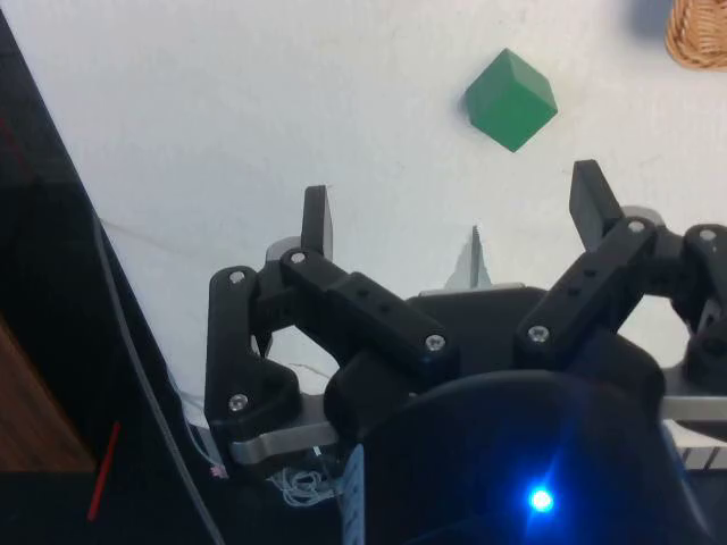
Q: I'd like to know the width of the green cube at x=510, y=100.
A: 6.6 centimetres
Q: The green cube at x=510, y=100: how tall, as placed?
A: 5.0 centimetres
